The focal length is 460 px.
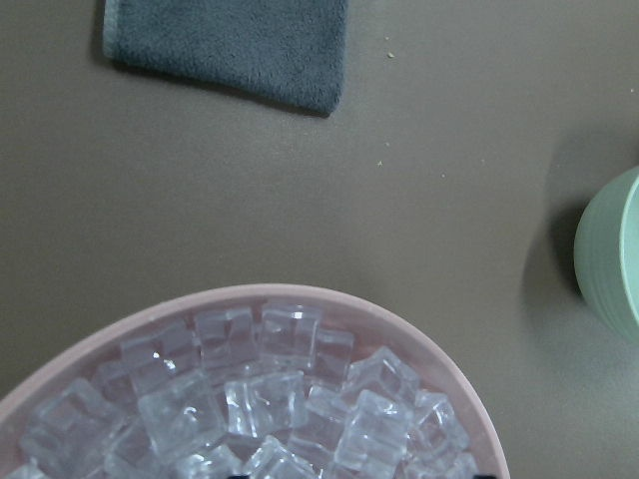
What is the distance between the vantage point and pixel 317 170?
0.26 m

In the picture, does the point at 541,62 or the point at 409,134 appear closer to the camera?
the point at 409,134

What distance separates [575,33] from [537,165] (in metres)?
0.11

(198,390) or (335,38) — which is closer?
(198,390)

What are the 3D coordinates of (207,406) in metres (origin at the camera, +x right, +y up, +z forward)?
(-0.040, -0.059, 0.162)

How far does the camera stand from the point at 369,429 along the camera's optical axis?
17.8 centimetres

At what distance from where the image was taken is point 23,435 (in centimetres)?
13.9

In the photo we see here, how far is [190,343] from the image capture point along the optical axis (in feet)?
0.52

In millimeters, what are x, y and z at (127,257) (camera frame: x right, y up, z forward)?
(-93, -10, 221)

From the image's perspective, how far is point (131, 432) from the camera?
0.15 meters

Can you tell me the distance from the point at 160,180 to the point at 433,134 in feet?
0.56

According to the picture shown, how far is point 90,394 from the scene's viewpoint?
0.15 m

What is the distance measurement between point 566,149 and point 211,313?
299mm

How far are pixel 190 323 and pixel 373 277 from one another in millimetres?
138

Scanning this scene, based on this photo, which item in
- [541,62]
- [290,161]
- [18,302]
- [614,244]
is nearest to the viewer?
[18,302]

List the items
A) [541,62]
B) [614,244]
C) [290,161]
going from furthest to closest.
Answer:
1. [541,62]
2. [614,244]
3. [290,161]

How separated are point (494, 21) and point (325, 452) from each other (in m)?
0.30

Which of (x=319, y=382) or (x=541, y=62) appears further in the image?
(x=541, y=62)

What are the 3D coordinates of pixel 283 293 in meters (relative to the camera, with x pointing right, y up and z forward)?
(-0.013, -0.019, 0.161)

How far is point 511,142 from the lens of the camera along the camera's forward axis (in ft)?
1.05

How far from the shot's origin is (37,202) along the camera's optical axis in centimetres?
20.8

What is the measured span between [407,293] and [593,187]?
18.3 centimetres

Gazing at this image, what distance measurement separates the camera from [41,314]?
20.6 cm
